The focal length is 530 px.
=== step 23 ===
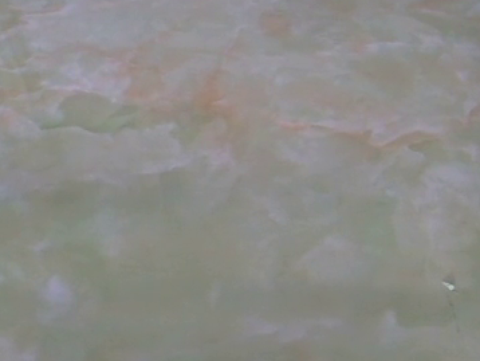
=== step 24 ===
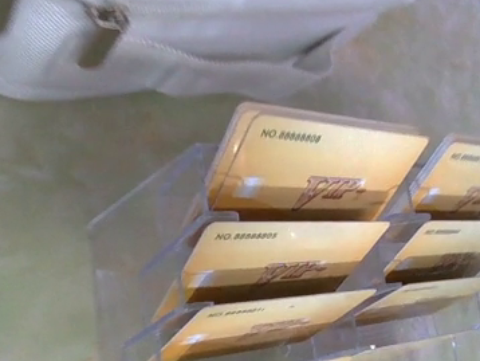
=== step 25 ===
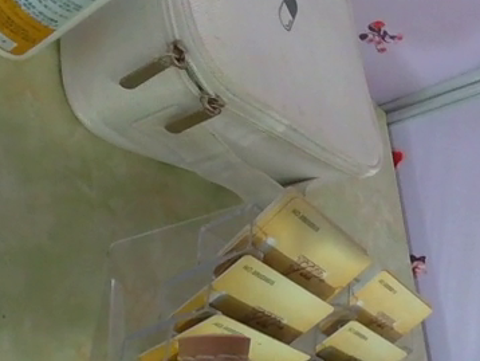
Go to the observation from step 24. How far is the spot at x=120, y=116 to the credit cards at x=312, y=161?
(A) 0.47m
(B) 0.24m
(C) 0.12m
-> (C) 0.12m
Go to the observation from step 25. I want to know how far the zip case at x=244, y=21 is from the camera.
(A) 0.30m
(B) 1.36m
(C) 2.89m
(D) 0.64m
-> (A) 0.30m
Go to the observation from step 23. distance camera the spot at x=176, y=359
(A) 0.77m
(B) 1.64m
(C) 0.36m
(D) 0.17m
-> (D) 0.17m
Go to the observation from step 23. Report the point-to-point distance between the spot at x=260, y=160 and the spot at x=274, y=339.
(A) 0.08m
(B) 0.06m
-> (A) 0.08m
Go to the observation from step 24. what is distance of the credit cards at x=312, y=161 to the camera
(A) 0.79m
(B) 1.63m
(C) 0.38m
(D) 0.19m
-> (D) 0.19m
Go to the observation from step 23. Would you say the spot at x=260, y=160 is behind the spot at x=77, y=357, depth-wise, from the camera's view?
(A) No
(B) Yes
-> (B) Yes
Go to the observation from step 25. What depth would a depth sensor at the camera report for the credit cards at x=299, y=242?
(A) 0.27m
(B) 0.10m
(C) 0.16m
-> (A) 0.27m
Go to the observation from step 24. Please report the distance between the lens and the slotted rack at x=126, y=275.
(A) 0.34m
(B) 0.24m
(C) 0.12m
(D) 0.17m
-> (B) 0.24m
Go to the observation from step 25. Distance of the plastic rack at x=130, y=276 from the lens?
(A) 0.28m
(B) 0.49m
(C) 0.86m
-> (A) 0.28m
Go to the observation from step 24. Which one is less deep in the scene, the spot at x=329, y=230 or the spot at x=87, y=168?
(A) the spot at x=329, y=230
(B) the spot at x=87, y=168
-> (A) the spot at x=329, y=230
